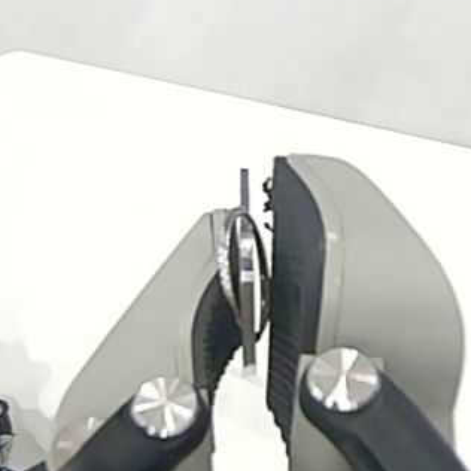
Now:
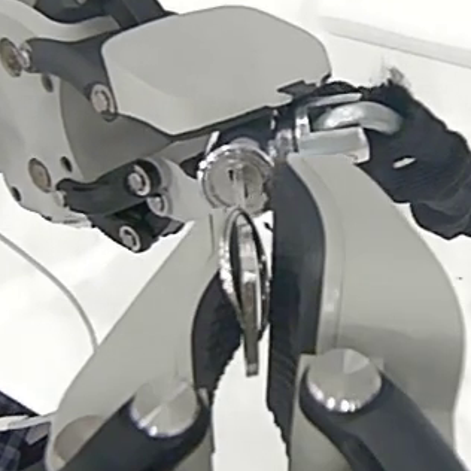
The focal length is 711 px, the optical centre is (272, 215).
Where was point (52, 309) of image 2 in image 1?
out of view
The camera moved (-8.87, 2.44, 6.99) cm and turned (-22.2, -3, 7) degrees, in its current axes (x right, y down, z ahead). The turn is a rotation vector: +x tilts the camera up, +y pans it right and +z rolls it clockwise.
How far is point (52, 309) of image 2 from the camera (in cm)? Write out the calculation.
In image 1: out of view, so can't triangulate
Depth ≈ 59.6 cm
